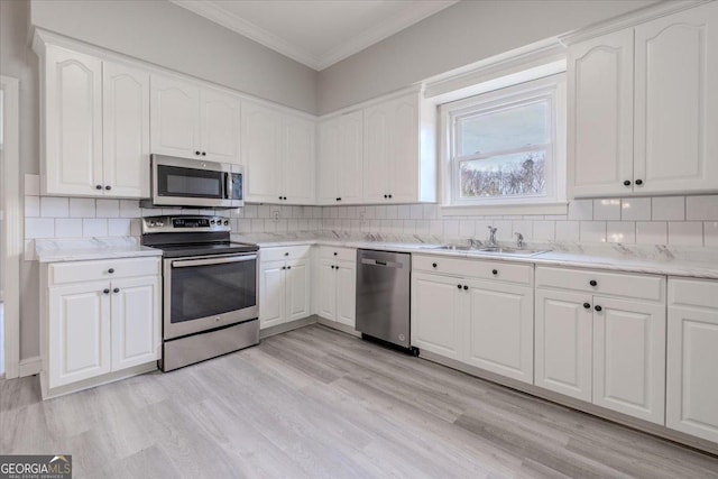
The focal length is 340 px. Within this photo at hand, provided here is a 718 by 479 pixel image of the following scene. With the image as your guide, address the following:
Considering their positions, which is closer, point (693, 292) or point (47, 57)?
point (693, 292)

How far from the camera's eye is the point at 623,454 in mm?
1709

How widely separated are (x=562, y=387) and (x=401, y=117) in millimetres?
2527

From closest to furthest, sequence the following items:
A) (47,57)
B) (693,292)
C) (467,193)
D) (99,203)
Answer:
(693,292) < (47,57) < (99,203) < (467,193)

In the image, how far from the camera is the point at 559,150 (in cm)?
271

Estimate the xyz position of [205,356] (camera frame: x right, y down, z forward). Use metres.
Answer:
(-1.23, 0.94, 2.77)

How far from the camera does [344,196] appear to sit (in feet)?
12.5

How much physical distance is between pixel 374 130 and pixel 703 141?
2446 millimetres

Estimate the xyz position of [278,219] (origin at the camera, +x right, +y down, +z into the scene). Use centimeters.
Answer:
(-95, -24, 407)

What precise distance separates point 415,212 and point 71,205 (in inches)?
116

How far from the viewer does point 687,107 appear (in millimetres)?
1886

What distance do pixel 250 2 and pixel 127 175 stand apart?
1807 mm

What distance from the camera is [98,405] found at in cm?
211

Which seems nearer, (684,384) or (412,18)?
(684,384)

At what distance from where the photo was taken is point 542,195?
2809 mm

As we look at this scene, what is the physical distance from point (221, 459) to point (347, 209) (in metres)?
2.98

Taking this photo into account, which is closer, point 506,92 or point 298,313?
point 506,92

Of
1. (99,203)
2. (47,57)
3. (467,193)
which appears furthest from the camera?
(467,193)

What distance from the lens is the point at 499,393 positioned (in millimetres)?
2307

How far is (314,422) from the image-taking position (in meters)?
1.96

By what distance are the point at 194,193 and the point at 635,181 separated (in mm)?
3183

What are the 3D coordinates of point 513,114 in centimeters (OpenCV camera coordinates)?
(134, -108, 299)

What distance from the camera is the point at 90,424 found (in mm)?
1908
